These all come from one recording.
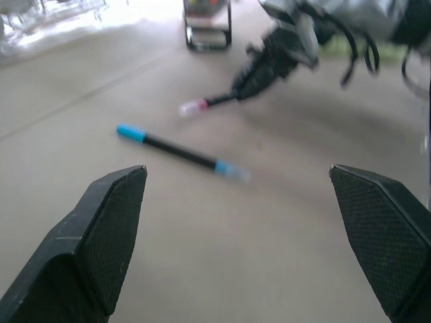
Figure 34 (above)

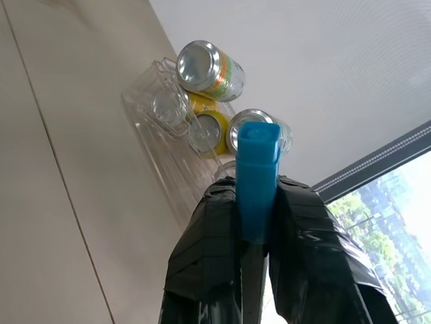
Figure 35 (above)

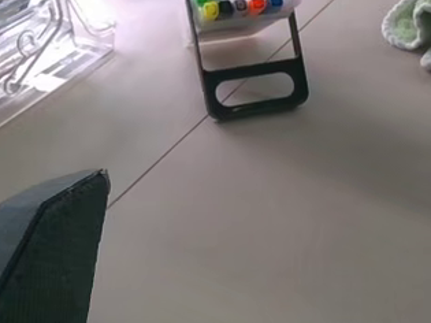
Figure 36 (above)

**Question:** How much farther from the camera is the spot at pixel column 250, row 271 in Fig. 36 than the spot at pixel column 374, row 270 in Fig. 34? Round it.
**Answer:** 22 cm

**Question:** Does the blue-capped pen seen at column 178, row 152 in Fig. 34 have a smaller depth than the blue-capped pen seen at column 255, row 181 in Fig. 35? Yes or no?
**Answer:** No

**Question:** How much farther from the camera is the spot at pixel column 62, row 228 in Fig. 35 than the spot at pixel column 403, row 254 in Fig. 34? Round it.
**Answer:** 17 cm

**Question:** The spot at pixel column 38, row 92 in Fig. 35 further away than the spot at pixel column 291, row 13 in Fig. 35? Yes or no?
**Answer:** No

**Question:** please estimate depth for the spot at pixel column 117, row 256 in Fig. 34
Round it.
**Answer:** 7 cm

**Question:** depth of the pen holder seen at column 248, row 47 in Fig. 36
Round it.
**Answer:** 46 cm

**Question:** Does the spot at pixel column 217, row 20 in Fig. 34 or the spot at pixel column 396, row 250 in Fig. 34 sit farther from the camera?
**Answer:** The spot at pixel column 217, row 20 in Fig. 34

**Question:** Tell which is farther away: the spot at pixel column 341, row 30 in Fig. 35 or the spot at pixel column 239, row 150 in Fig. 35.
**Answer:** The spot at pixel column 341, row 30 in Fig. 35

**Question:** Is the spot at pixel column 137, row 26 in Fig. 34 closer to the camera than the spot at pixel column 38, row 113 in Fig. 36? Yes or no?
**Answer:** No

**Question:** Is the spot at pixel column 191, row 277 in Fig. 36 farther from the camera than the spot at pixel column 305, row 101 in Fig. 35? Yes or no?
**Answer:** No

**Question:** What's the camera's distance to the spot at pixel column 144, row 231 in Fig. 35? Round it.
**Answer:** 30 cm

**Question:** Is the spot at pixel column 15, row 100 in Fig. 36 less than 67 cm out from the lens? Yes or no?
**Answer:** Yes

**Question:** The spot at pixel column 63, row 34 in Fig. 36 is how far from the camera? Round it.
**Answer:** 46 cm

